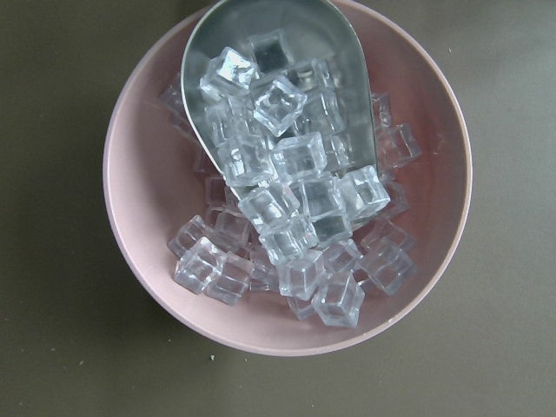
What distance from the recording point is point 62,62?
0.315 meters

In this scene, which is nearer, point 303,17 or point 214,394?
point 303,17

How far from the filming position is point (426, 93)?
23.5cm

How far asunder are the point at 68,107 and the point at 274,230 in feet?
0.674

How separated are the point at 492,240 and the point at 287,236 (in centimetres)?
18.7

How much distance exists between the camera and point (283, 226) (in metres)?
0.227

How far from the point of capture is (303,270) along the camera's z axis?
23.1 centimetres

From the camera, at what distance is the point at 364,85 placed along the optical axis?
0.223 metres

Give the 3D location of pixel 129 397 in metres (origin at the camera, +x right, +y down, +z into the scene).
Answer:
(-0.113, 0.144, 0.304)

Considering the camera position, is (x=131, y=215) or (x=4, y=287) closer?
(x=131, y=215)

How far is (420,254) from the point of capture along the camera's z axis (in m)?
0.239

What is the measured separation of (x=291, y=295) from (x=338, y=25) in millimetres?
153

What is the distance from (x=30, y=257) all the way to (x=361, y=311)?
250mm

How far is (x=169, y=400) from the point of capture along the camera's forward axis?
1.000 feet

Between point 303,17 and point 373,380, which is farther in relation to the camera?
point 373,380

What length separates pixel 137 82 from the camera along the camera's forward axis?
8.70 inches

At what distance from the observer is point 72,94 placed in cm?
31.4

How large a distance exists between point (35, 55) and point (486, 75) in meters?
0.360

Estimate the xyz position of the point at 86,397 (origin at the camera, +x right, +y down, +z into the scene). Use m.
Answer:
(-0.146, 0.144, 0.303)

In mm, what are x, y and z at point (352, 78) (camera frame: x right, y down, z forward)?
(41, -72, 225)

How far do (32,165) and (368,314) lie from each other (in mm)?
272
